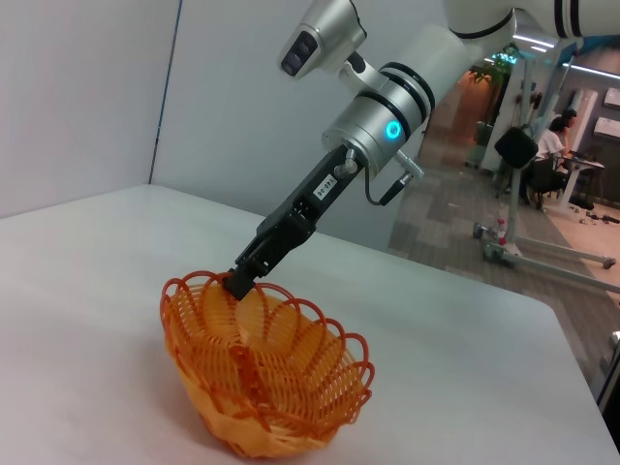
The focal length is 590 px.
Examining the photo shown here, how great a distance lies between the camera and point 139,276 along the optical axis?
529 mm

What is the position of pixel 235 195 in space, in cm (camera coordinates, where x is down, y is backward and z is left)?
(-5.9, -86.5, 9.9)

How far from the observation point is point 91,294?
1.552 feet

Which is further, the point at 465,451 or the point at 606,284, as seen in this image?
the point at 606,284

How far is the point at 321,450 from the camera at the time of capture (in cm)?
34.8

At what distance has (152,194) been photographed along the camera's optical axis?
80.3 cm

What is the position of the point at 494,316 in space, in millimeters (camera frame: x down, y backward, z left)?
(89, -649, -209)

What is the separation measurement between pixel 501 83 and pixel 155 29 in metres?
5.949

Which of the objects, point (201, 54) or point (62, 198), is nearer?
point (62, 198)

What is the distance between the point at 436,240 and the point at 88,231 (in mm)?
3376

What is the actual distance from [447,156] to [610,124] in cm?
156.8

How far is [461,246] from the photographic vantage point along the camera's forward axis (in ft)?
12.560

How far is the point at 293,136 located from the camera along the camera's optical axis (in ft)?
2.760

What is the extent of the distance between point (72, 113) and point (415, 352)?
16.81 inches

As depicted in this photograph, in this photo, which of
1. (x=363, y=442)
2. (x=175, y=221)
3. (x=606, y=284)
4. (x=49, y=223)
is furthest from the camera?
(x=606, y=284)

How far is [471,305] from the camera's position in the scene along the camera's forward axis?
0.668 metres

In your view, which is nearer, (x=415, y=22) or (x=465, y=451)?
(x=465, y=451)

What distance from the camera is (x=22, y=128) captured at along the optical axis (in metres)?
0.566

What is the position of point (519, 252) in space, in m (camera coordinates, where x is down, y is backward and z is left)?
(0.110, -3.859, -1.403)

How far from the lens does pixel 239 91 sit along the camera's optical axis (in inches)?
32.28

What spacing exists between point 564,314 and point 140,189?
2701 millimetres

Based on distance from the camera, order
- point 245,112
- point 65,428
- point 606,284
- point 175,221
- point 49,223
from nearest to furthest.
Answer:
point 65,428, point 49,223, point 175,221, point 245,112, point 606,284

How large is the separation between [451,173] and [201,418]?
20.820ft
